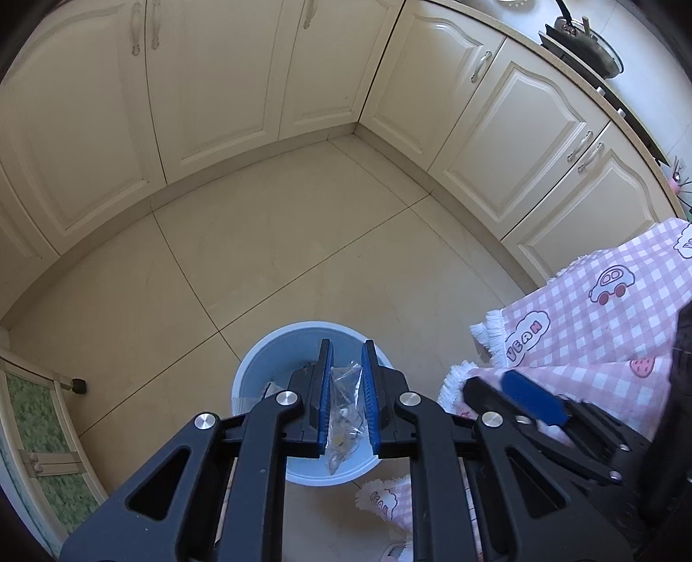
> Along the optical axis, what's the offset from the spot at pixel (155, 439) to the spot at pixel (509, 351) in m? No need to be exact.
-0.10 m.
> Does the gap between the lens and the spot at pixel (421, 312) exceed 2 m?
No.
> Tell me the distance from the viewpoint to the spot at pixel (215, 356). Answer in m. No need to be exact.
0.55 m.
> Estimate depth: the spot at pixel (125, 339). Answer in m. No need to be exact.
0.49 m.
